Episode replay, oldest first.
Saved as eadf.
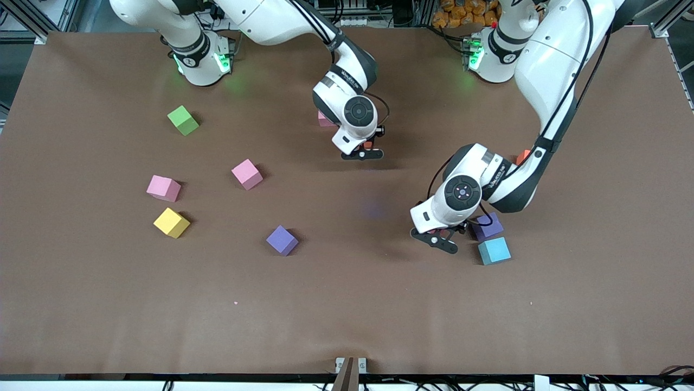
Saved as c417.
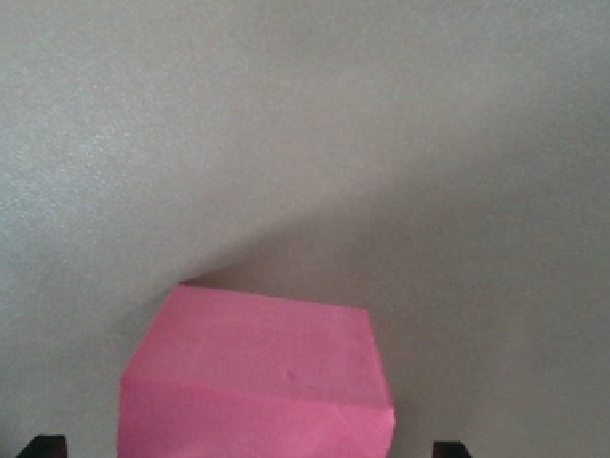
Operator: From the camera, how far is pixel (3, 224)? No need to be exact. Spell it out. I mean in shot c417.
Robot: Eighteen centimetres.
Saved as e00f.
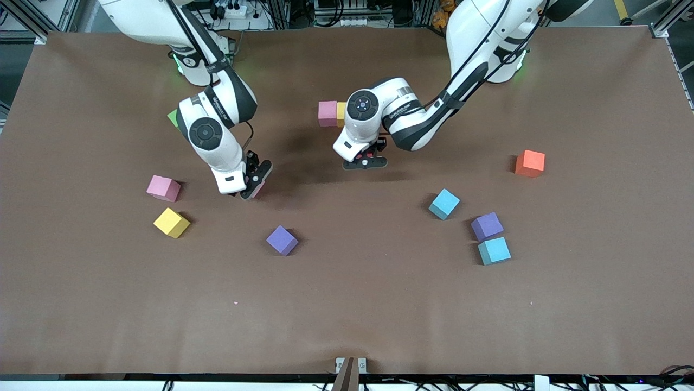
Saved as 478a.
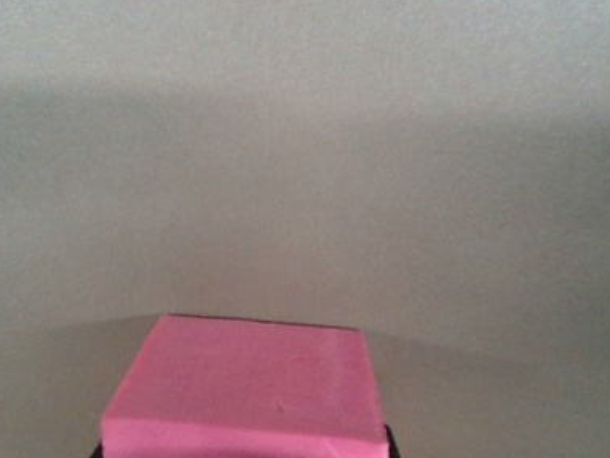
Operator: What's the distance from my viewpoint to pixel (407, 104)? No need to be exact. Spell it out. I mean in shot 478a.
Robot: Sixteen centimetres.
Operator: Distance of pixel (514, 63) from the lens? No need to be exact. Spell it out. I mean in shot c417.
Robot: Seventeen centimetres.
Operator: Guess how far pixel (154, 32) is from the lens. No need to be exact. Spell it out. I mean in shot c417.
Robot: Seventeen centimetres.
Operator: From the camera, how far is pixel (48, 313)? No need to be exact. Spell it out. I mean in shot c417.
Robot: Nineteen centimetres.
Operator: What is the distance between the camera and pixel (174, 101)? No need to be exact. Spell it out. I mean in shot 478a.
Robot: Sixteen centimetres.
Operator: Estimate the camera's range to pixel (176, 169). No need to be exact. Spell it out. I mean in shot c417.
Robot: Eighteen centimetres.
